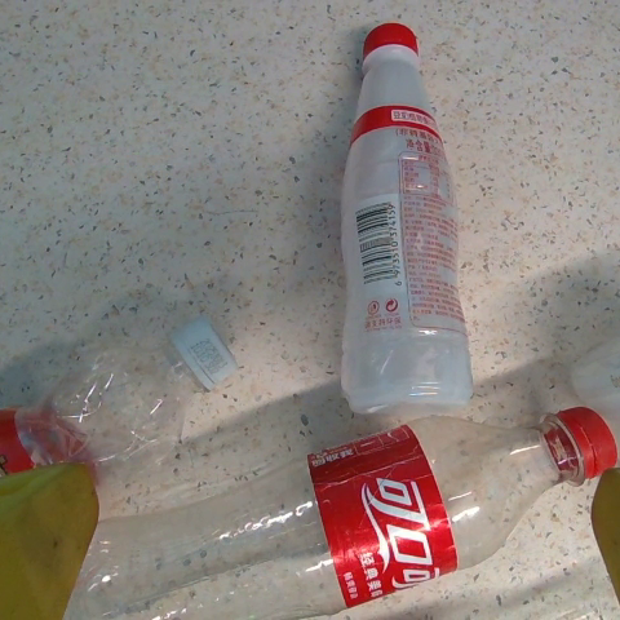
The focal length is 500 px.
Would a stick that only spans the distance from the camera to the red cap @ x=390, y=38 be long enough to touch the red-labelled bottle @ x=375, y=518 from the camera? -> Yes.
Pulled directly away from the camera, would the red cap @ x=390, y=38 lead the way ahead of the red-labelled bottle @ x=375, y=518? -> Yes.
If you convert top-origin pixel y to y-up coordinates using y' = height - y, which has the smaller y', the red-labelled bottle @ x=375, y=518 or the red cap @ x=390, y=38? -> The red-labelled bottle.
